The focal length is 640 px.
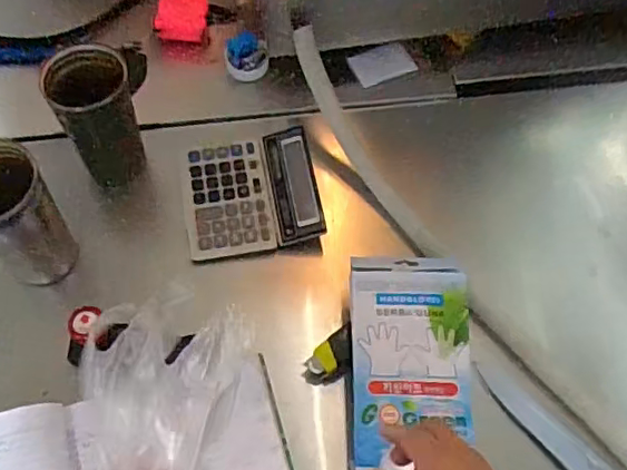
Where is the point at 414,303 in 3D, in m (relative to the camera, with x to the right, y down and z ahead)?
(0.098, 0.067, 0.629)

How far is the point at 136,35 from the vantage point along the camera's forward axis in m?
0.82

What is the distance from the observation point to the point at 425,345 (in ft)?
2.01

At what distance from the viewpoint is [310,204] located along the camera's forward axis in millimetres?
711

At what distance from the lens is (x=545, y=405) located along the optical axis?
24.66 inches

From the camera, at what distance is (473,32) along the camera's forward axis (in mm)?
849

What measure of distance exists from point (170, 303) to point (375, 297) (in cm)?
25.6

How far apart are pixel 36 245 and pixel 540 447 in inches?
20.26

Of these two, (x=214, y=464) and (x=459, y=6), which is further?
(x=459, y=6)

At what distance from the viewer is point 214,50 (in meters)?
0.84

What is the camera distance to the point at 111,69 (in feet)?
2.20

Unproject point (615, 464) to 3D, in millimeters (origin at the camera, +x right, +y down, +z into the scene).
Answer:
(275, 210, 599)

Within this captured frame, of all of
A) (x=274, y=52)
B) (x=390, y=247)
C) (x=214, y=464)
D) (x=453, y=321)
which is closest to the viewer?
(x=214, y=464)

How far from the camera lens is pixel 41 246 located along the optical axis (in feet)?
1.98

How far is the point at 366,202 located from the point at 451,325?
0.18 m

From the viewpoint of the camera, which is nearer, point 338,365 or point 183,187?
point 338,365

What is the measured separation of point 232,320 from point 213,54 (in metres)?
0.49

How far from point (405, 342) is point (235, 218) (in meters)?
0.23

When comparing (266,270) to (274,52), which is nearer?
(266,270)

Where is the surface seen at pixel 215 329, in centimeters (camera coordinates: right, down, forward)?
(-6.8, 6.5, 44.0)

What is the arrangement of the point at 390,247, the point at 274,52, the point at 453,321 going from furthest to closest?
the point at 274,52 → the point at 390,247 → the point at 453,321

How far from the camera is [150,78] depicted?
2.690ft
